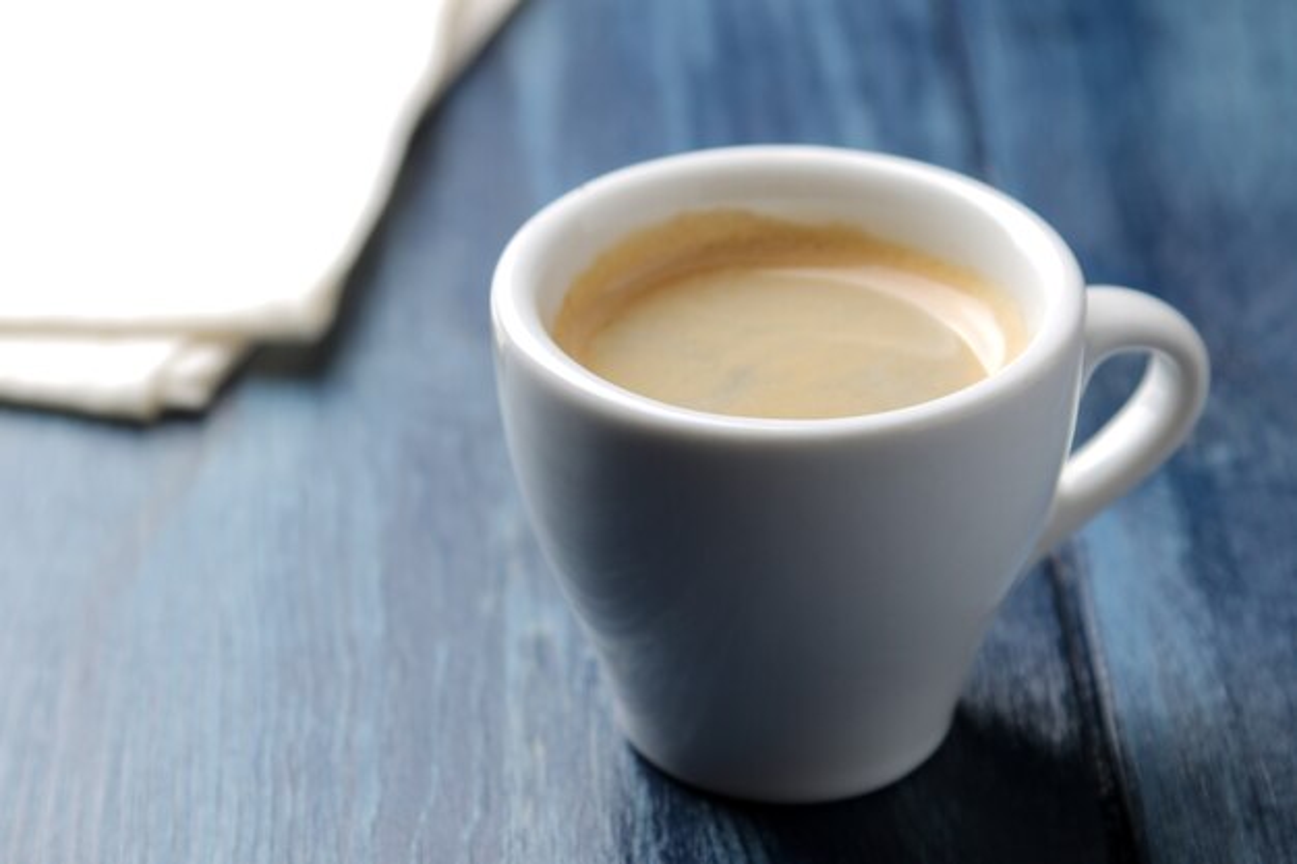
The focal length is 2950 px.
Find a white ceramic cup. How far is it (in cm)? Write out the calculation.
Location: (815, 514)
Edges: (591, 632), (1126, 291)
Span in pixels = sqrt((1126 - 591)^2 + (632 - 291)^2) = 634 px
True span: about 7.1 cm
Depth = focal length * true span / span in pixels = 2950 * 7.1 / 634 = 33.0 cm
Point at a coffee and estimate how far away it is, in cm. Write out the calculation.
Location: (782, 318)
Edges: (562, 305), (1022, 330)
Span in pixels = sqrt((1022 - 562)^2 + (330 - 305)^2) = 461 px
True span: about 5.6 cm
Depth = focal length * true span / span in pixels = 2950 * 5.6 / 461 = 35.8 cm
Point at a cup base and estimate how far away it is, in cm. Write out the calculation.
Location: (804, 786)
Edges: (647, 761), (933, 753)
Span in pixels = sqrt((933 - 647)^2 + (761 - 753)^2) = 286 px
True span: about 3.4 cm
Depth = focal length * true span / span in pixels = 2950 * 3.4 / 286 = 35.1 cm
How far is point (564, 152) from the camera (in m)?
0.486
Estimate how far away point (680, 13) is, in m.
0.532
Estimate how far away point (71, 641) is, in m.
0.379
